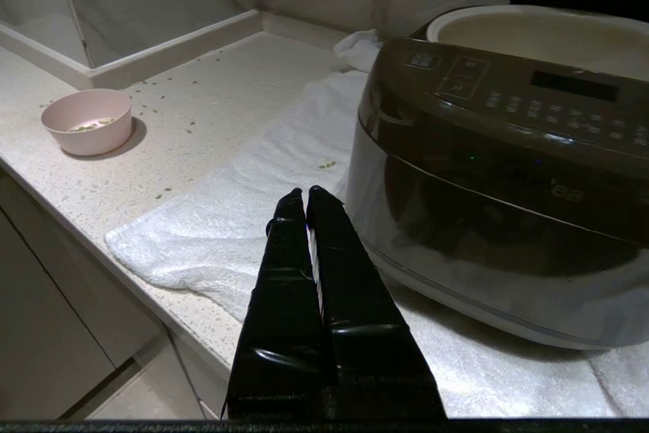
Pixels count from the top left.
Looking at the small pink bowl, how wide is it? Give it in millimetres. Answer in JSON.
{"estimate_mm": 119}
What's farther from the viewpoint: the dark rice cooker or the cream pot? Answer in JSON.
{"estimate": "cream pot"}
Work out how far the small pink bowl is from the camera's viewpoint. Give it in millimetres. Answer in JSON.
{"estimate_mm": 587}
